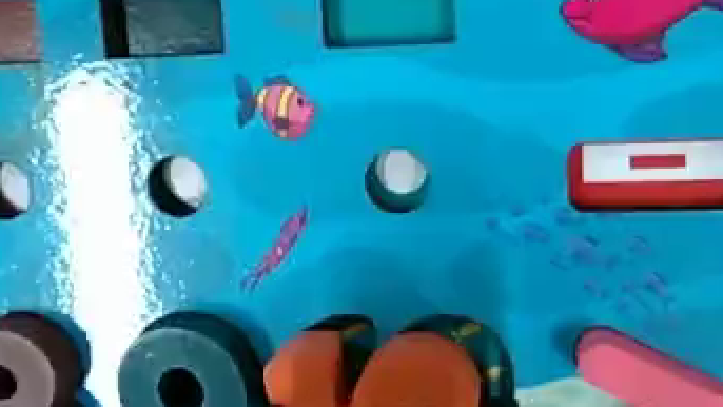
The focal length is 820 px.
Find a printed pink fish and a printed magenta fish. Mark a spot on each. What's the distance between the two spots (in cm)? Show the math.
Printed pink fish: at (285, 108), depth ≈ 15.8 cm
Printed magenta fish: at (627, 7), depth ≈ 14.7 cm
Offset in the image plane ≈ 6.6 cm
Depth offset = 15.8 − 14.7 = 1.1 cm
Distance = √(offset in the image plane² + depth offset²) = √(6.6² + 1.1²) = 6.7 cm
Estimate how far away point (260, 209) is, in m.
0.162
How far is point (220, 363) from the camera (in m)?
0.160
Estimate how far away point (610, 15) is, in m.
0.147
